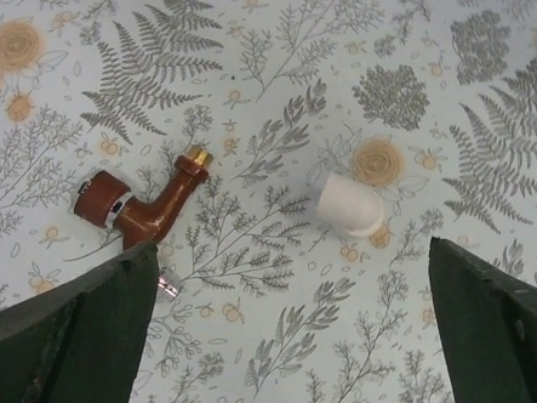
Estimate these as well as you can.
To pass between the white stubby fitting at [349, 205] and the red-brown faucet without going around either, which side of the red-brown faucet should the fingers skim past, right or left?

Right.

If this image were split down the middle into two tiles, which tile would hold the red-brown faucet, right or left?

Left.

